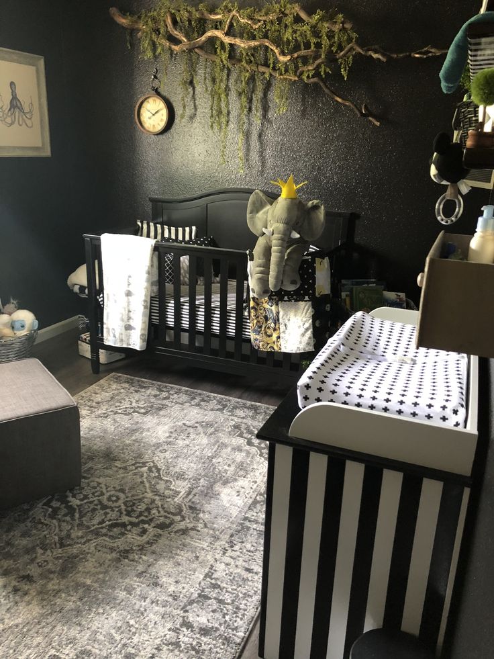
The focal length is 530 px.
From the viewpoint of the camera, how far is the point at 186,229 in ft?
12.2

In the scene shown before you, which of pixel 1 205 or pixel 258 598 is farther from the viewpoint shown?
pixel 1 205

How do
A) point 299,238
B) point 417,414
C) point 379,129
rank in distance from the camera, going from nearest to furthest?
1. point 417,414
2. point 299,238
3. point 379,129

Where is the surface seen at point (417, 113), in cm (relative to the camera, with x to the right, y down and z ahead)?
(99, -125, 307)

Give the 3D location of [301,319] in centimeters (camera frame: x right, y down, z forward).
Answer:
(29, -5, 278)

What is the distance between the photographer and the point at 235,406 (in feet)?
9.62

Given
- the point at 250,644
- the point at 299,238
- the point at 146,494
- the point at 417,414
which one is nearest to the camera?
the point at 417,414

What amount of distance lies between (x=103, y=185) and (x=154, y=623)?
3.27 metres

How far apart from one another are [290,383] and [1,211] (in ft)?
6.98

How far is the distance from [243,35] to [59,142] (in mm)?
1470

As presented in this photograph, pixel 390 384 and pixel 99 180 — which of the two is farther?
pixel 99 180

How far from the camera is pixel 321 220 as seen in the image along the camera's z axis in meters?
2.63

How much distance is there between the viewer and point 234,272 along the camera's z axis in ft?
12.3

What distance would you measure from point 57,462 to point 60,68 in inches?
113

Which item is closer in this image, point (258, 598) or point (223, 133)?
point (258, 598)

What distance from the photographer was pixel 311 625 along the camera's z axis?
1.31m

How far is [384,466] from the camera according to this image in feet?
3.69

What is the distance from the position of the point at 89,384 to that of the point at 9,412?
1.22 m

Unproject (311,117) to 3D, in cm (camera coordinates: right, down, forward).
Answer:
(41, -132, 331)

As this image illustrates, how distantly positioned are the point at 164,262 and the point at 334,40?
1617mm

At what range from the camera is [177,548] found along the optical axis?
1857 mm

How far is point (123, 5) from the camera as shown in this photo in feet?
11.7

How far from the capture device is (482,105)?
80 cm
